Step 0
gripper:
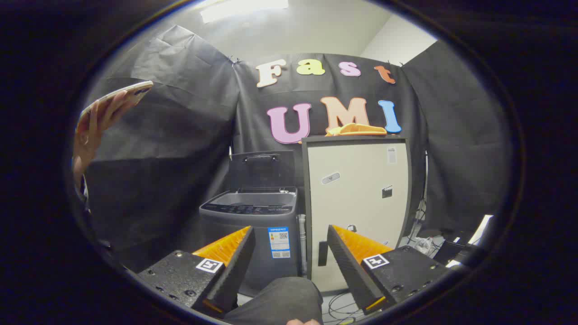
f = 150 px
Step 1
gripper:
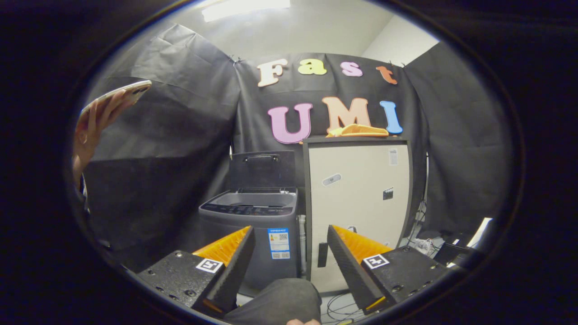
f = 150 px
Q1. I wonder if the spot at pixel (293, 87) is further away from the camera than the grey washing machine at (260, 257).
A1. yes

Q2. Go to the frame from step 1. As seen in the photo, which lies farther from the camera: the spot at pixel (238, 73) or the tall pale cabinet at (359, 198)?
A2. In terms of distance to the camera, between the spot at pixel (238, 73) and the tall pale cabinet at (359, 198) the larger belongs to the spot at pixel (238, 73).

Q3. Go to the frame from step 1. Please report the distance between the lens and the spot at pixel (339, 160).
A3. In camera coordinates, the spot at pixel (339, 160) has a depth of 402 millimeters.

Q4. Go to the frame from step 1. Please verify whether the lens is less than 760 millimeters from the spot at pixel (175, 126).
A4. yes

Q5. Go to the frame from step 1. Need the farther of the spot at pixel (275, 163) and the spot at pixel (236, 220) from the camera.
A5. Comparing how far the spot at pixel (275, 163) and the spot at pixel (236, 220) are from the camera, the farther is the spot at pixel (275, 163).

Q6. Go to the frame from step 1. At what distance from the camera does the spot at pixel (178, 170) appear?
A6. Measured from the camera, the spot at pixel (178, 170) is 523 millimeters away.

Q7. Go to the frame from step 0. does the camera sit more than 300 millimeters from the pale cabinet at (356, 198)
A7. yes

